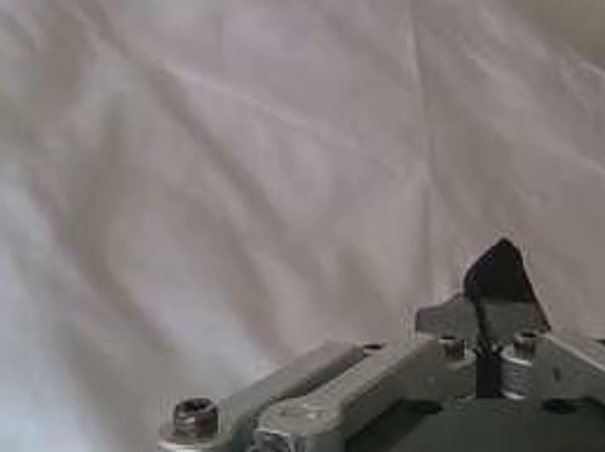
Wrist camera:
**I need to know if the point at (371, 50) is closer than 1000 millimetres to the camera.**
Yes.

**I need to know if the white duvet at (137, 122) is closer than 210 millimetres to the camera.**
No.

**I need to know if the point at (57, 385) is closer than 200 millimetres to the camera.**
No.

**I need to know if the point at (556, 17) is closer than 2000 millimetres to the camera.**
No.

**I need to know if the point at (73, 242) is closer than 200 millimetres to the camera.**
No.

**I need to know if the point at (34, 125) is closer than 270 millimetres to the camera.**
No.

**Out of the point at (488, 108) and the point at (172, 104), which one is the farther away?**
point at (488, 108)

